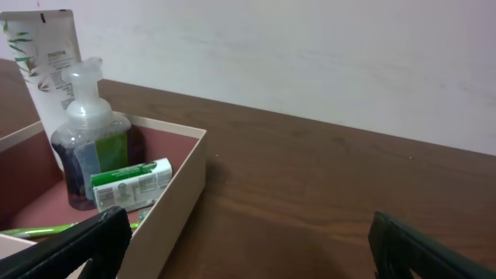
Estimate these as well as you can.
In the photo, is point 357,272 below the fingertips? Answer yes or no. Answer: Yes.
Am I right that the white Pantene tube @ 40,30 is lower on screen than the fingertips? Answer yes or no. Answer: No.
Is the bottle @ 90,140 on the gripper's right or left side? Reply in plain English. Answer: For alignment with the bottle @ 90,140, the direction of travel is left.
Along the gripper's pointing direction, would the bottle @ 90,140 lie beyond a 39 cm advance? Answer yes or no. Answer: no
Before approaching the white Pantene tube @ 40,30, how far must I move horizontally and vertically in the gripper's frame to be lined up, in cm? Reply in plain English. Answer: In the end effector's frame, pointing the fingers straight at the white Pantene tube @ 40,30 calls for a shift of 20.1 cm left and 6.6 cm up.
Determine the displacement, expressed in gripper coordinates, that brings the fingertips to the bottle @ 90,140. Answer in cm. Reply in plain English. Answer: The fingertips will meet the bottle @ 90,140 after a gripper-frame move of 16.2 cm left, 3.9 cm down and 16.2 cm forward.
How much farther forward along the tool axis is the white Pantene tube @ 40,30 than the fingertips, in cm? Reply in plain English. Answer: Projected onto the approach axis, the distance from the fingertips to the white Pantene tube @ 40,30 comes to 19.1 cm.
